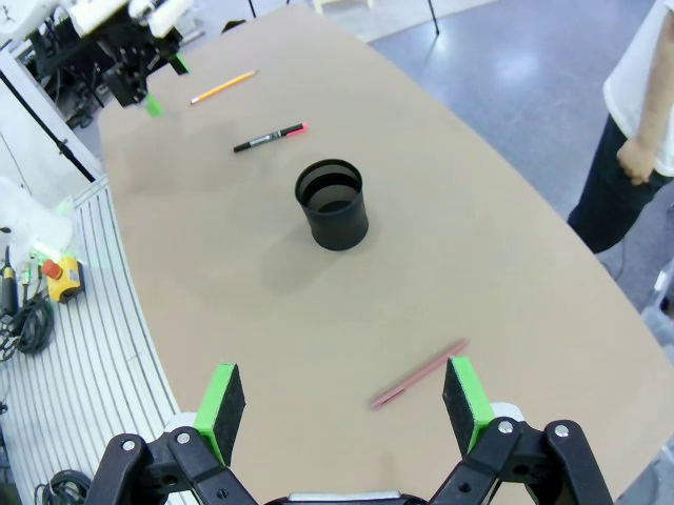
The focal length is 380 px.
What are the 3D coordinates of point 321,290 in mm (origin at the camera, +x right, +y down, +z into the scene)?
(-21, 38, 505)

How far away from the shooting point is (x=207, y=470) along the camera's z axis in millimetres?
85

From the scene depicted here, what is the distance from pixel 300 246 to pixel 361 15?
2.51 metres

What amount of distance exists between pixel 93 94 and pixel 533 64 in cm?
317.6

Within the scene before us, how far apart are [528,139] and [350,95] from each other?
4.822 feet

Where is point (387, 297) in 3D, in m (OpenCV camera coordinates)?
(0.064, 0.045, 0.488)

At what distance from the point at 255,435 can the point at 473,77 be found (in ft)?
7.17

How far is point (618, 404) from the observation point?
375mm

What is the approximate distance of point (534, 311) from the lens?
1.470 feet

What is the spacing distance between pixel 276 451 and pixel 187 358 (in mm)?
178

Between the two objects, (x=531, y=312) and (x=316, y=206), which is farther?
(x=316, y=206)

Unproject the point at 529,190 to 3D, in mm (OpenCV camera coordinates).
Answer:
(289, -108, 520)

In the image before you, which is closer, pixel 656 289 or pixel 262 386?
pixel 262 386

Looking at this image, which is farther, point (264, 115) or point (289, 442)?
point (264, 115)

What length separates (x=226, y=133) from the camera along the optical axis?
2.160 feet

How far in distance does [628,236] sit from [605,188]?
0.91 meters

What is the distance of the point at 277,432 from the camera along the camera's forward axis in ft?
1.43

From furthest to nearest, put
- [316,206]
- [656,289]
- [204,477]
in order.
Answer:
[656,289], [316,206], [204,477]

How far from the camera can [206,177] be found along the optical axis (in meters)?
0.62

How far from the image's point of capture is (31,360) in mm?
672

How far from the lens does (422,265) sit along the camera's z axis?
498 mm

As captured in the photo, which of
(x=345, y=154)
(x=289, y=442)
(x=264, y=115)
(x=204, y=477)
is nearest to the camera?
(x=204, y=477)

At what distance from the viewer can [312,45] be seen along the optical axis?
29.18 inches
